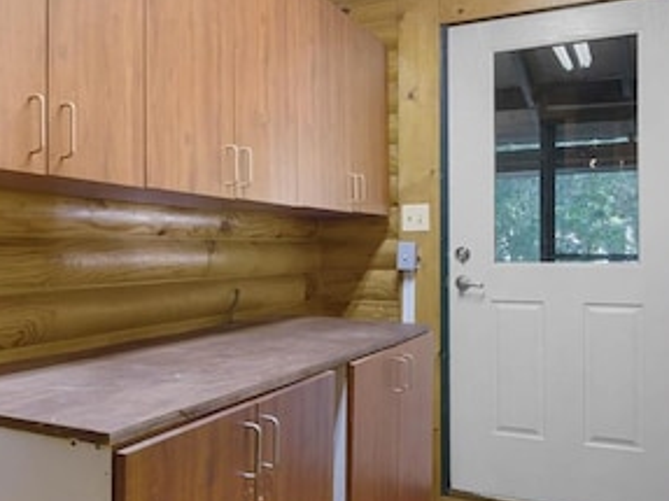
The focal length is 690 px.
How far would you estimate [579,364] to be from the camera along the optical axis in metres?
2.98

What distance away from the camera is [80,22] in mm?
1405

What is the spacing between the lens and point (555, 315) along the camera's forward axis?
3.01 meters

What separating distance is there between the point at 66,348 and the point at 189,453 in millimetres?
789

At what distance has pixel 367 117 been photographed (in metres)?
2.95

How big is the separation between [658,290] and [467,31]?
4.36ft

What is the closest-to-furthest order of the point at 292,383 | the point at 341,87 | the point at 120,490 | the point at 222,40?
the point at 120,490, the point at 292,383, the point at 222,40, the point at 341,87

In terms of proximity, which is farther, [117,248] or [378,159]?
[378,159]

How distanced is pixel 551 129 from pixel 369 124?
75cm

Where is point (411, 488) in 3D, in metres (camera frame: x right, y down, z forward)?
(0.26, 0.83, 2.46)

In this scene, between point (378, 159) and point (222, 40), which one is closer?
point (222, 40)

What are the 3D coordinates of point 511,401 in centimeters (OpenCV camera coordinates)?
(74, 65, 308)

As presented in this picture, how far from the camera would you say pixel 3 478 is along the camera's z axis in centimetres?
114

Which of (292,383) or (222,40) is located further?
(222,40)

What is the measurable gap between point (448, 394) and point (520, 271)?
630 mm

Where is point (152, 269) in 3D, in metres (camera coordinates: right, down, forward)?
(-0.60, 0.06, 2.21)

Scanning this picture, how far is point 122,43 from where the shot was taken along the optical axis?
1524 millimetres

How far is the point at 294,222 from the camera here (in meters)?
3.13

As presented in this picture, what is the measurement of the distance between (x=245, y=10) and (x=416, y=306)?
1614mm

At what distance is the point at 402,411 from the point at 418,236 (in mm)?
1027

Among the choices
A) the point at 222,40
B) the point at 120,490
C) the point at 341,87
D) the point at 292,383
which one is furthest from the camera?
the point at 341,87

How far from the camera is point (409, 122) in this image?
319 centimetres

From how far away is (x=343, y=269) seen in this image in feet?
10.8
